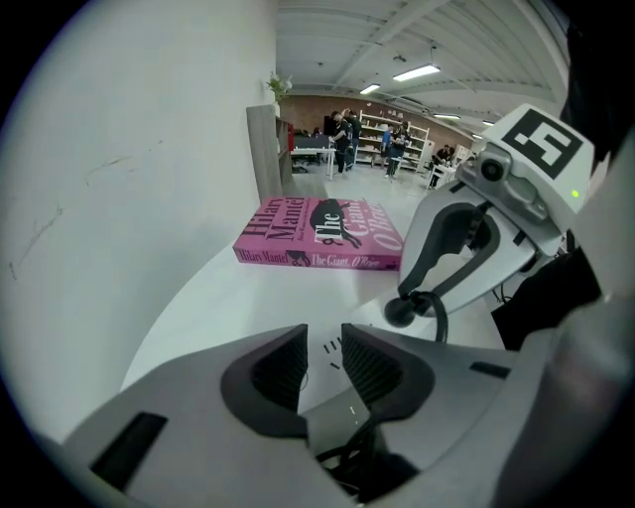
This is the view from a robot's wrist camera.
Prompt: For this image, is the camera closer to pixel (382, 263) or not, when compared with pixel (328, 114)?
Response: yes

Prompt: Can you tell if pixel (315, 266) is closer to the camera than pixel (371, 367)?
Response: no

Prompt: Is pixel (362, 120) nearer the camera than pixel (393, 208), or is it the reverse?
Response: pixel (393, 208)

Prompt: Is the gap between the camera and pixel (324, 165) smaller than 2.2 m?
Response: no

